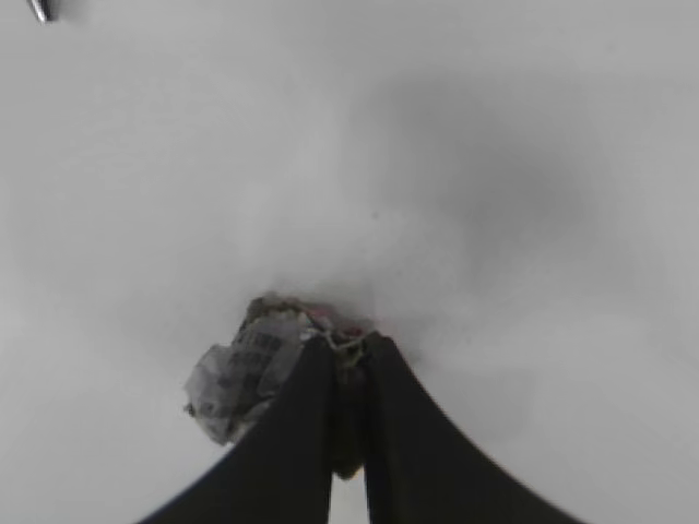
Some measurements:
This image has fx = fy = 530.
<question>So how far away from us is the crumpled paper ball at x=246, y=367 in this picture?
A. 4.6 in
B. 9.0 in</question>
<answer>A</answer>
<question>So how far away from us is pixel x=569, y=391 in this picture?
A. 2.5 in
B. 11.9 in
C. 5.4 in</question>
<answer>C</answer>
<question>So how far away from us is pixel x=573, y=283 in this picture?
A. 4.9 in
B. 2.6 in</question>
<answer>A</answer>
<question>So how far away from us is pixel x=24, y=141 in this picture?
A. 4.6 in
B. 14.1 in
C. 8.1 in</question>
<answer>A</answer>
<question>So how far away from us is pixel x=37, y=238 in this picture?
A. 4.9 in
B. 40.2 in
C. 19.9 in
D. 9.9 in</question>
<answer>A</answer>
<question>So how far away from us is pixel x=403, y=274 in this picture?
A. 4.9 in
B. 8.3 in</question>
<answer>A</answer>
